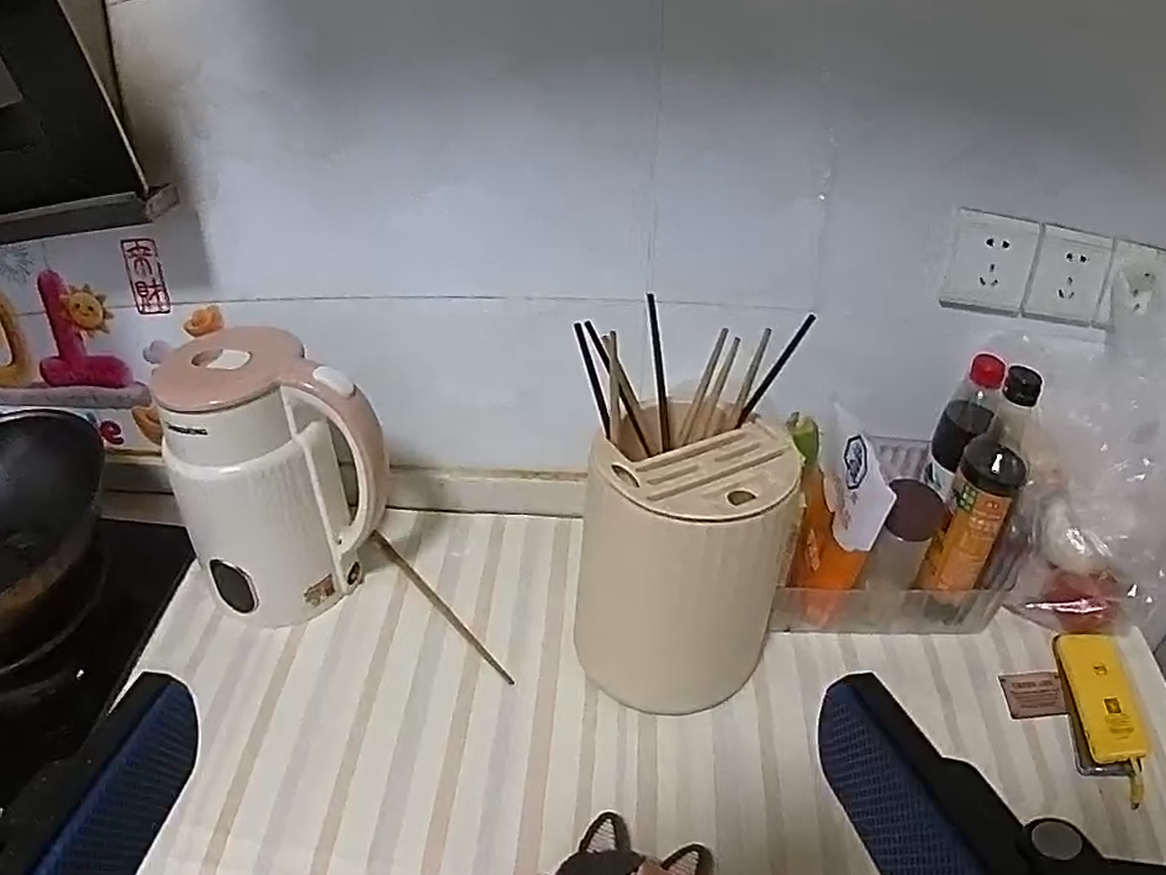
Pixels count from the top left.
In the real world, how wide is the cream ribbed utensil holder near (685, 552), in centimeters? 13.7 cm
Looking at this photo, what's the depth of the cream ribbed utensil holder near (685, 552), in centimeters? 44.4 cm
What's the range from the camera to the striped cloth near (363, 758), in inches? 20.5 in
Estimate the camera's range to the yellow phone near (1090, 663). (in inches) 19.8 in
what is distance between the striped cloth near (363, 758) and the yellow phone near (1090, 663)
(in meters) 0.621 m
